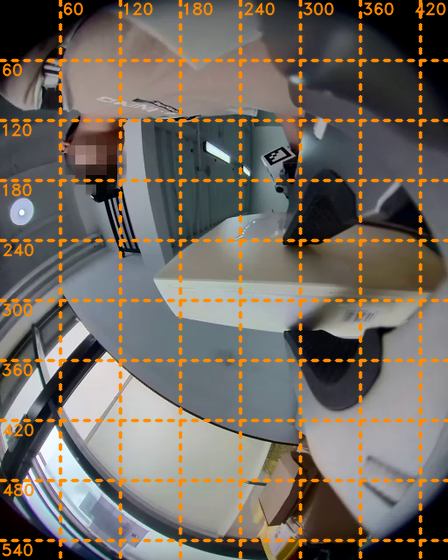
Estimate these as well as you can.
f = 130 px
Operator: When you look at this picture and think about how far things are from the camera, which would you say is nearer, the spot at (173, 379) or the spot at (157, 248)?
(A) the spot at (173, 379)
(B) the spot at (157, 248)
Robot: (A) the spot at (173, 379)
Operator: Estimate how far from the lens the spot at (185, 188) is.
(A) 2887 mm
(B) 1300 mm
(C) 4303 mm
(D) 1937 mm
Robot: (D) 1937 mm
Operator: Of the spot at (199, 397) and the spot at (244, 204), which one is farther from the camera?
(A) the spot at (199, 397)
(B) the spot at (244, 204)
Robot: (B) the spot at (244, 204)
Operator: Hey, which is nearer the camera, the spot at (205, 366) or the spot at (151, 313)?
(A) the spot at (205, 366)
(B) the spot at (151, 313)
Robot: (A) the spot at (205, 366)
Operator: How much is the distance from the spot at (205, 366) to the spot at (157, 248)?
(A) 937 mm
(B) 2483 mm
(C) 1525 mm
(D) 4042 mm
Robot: (C) 1525 mm
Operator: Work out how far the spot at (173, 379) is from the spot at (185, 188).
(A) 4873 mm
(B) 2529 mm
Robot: (B) 2529 mm
